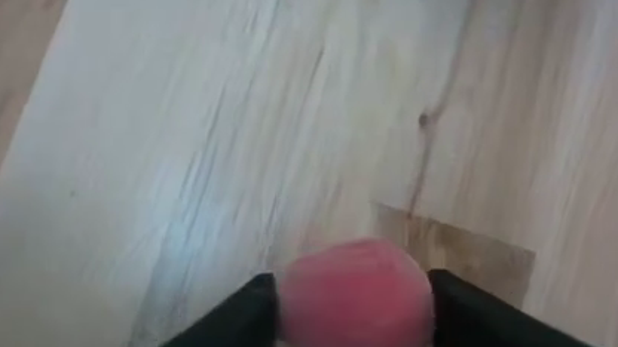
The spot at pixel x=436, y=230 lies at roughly 11.7 cm from the camera.
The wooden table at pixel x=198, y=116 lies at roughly 12.1 cm from the camera.
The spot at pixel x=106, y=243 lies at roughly 11.4 cm from the camera.
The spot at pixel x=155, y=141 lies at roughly 11.9 cm from the camera.
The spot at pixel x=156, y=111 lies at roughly 12.1 cm from the camera.
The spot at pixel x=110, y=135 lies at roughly 11.9 cm from the camera.
